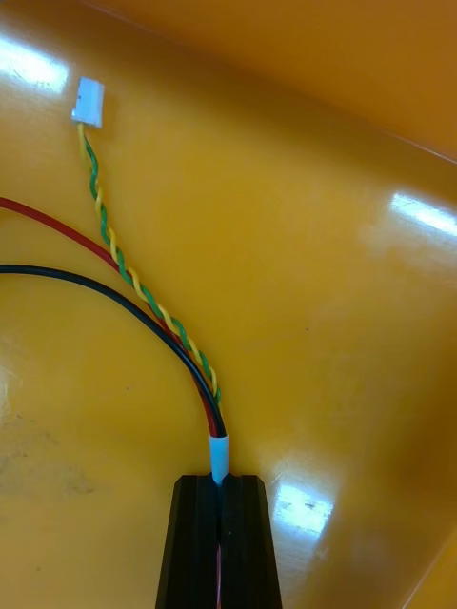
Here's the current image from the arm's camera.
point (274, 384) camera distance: 9.4 centimetres
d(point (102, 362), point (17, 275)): 2.8 centimetres
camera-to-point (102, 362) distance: 9.1 centimetres
